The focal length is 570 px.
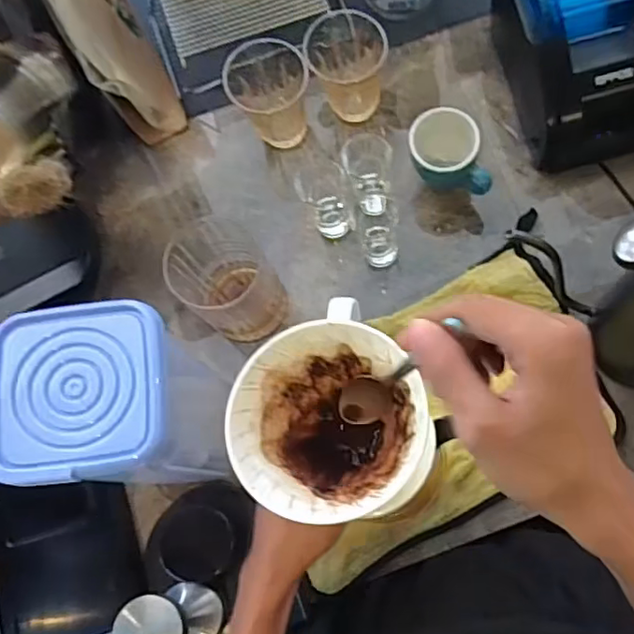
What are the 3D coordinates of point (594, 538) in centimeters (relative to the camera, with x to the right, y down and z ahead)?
(12.8, 10.2, 23.2)

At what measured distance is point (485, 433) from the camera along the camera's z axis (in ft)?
0.758

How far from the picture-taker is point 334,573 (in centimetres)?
47.1

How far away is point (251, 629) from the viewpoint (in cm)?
34.5

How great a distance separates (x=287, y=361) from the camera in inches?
13.66

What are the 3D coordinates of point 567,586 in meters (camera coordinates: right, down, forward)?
(0.183, 0.197, 0.365)

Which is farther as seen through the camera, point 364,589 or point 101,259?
point 101,259

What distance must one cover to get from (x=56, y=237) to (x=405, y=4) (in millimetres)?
436

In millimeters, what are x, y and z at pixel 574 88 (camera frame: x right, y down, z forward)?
(229, -198, 509)

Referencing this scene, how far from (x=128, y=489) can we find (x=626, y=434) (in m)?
0.457

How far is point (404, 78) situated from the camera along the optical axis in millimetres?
633

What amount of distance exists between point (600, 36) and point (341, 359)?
15.93 inches

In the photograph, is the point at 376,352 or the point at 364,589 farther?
the point at 364,589

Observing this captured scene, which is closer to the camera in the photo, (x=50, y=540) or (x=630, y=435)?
(x=630, y=435)

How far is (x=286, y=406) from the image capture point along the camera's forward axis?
0.356m

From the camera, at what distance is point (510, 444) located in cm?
22.8

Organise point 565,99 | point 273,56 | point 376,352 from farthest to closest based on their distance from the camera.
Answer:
point 273,56 → point 565,99 → point 376,352

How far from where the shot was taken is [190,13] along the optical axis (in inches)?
25.66

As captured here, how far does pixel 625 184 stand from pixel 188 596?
22.13 inches

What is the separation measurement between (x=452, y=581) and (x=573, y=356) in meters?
0.271

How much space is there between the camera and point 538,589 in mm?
370

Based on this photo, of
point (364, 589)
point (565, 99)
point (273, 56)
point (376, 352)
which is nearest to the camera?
point (376, 352)

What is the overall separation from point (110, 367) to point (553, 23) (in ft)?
1.495
